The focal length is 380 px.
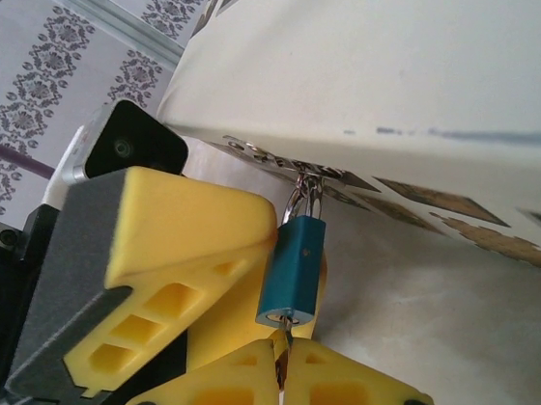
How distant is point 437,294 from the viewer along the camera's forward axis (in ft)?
0.394

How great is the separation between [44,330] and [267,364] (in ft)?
0.165

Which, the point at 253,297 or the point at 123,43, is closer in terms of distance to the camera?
the point at 253,297

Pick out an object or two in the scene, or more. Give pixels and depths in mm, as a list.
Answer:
- mostly hidden key (282, 341): 86 mm
- padlock (293, 272): 92 mm

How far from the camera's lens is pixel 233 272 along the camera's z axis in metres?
0.090

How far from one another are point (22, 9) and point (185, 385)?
791 millimetres

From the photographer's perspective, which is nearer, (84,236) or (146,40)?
(84,236)

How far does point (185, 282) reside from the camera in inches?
3.31

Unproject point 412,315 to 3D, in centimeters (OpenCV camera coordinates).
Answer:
(4.7, 3.8, 12.4)

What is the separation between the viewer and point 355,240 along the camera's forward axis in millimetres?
162

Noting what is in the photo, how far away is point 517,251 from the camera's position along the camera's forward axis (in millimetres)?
88

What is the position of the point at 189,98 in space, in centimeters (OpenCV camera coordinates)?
(-3.0, -3.8, 14.1)

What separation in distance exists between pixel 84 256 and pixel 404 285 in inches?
4.01

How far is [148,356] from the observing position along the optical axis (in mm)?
94

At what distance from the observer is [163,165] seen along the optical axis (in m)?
0.180

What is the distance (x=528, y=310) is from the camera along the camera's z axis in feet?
0.318

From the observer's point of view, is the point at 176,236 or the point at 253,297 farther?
the point at 253,297

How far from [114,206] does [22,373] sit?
42 mm
